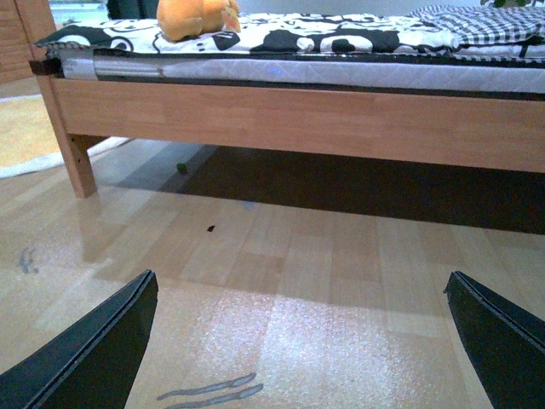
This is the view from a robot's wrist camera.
Camera-to-pixel (381,267) range (mm)? Tell me briefly.

It's 899mm away.

From the camera's point of view, is pixel (315,252) or pixel (326,377) farther away? Tell me briefly.

My answer is pixel (315,252).

camera to pixel (237,287) distance pls
I need it in mm. Tell me briefly.

Somewhere near 837mm.

